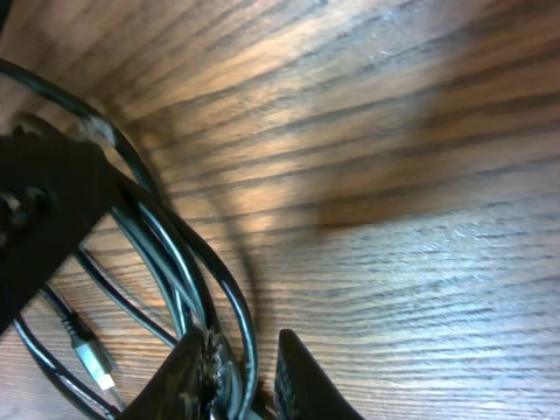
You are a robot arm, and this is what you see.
(1) Report the depth value at point (392, 64).
Solution: About 82 mm.
(2) Can you tell how far point (210, 158) is from the camera?
Solution: About 109 mm.
(3) How far does point (246, 291) sit from point (552, 149)?
Solution: About 93 mm.
(4) the depth at point (538, 130)?
Solution: About 79 mm.
